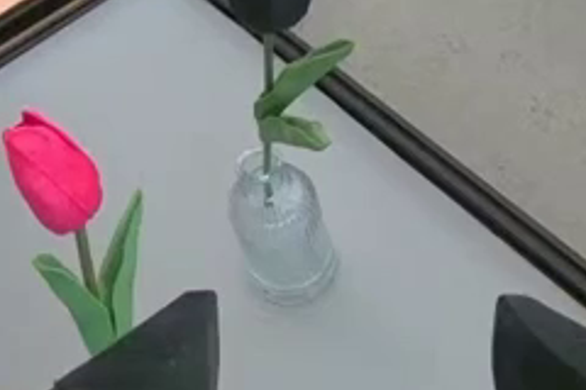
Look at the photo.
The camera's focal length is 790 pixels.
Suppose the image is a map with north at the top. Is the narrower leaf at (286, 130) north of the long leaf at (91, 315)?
Yes
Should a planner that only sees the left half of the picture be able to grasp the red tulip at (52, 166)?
Yes
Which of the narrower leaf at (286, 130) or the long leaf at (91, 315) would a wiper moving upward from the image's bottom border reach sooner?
The long leaf
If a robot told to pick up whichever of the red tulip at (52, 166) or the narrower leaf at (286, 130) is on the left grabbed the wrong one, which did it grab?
The narrower leaf
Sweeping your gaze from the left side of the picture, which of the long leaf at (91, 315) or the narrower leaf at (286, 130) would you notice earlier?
The long leaf
